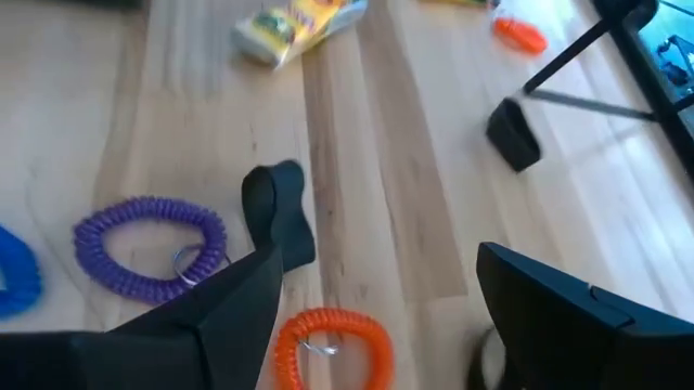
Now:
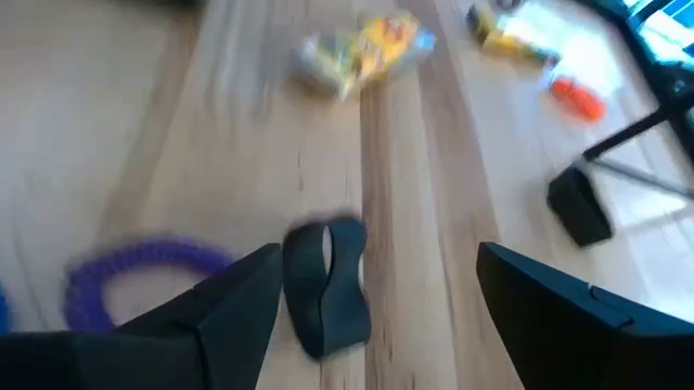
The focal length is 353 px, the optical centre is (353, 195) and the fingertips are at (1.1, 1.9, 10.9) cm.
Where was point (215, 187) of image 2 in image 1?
[181, 156]
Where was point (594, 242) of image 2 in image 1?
[529, 166]
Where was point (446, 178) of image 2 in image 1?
[387, 125]
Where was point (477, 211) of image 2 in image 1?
[418, 153]
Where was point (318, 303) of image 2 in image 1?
[270, 232]
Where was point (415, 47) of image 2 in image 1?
[348, 7]
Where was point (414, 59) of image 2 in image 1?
[351, 18]
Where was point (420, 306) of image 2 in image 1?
[367, 232]
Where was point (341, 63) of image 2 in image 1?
[278, 34]
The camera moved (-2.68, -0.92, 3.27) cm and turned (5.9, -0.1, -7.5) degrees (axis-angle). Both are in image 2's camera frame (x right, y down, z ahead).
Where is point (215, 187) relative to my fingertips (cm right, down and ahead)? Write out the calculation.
In image 1: (181, 156)
Lens distortion: small
With the camera's turn undone = (181, 156) rotated by (-5.9, 0.1, 7.5) degrees = (187, 171)
Disparity in x = 187 - 215 = -28 px
Pixels from centre = 187 - 353 = -166 px
Depth = (focal length * move right - pixels from centre * move ahead) / disparity = (353 * (-2.68) - (-166) * 3.27) / (-28) = (-946.04 - (-542.82)) / (-28) = -403.22 / (-28) = 14.4 cm
Right of the camera = (x - centre x) * depth / focal length = (215 - 353) * 14.4 / 353 = -5.6 cm
Down from the camera = (y - centre y) * depth / focal length = (187 - 195) * 14.4 / 353 = -0.3 cm
Offset = (right, down, depth) - fingertips = (-5.6, -0.3, 14.4) - (1.1, 1.9, 10.9) = (-6.7, -2.2, 3.5) cm
Is that point where the fingertips would close? no
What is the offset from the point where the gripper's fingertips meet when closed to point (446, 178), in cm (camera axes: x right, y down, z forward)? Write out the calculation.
In image 1: (387, 125)
Lens distortion: small
With the camera's turn undone = (387, 125) rotated by (-5.9, 0.1, 7.5) degrees = (394, 167)
Disparity in x = 394 - 446 = -52 px
Pixels from centre = 394 - 353 = 41 px
Depth = (focal length * move right - pixels from centre * move ahead) / disparity = (353 * (-2.68) - 41 * 3.27) / (-52) = (-946.04 - 134.07) / (-52) = -1080.11 / (-52) = 20.8 cm
Right of the camera = (x - centre x) * depth / focal length = (446 - 353) * 20.8 / 353 = 5.5 cm
Down from the camera = (y - centre y) * depth / focal length = (178 - 195) * 20.8 / 353 = -1.0 cm
Offset = (right, down, depth) - fingertips = (5.5, -1.0, 20.8) - (1.1, 1.9, 10.9) = (4.4, -2.9, 9.9) cm
Is that point where the fingertips would close? no
